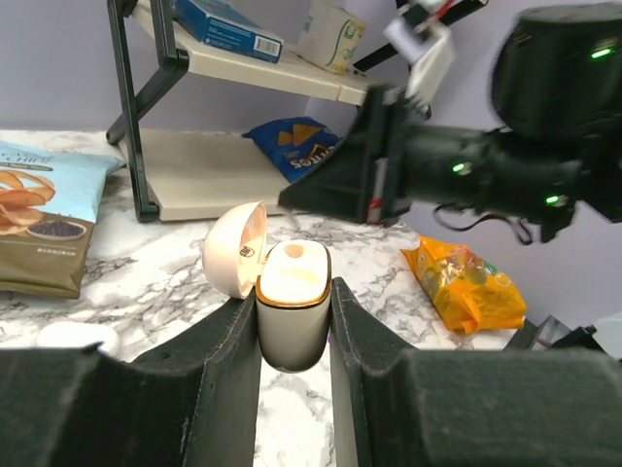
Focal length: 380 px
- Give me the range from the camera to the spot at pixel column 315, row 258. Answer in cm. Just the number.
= 13.3
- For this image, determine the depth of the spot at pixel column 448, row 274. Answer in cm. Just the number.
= 60.3
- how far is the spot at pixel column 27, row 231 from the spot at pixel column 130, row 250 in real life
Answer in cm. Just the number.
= 11.1
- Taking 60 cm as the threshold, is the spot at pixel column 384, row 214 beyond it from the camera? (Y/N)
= N
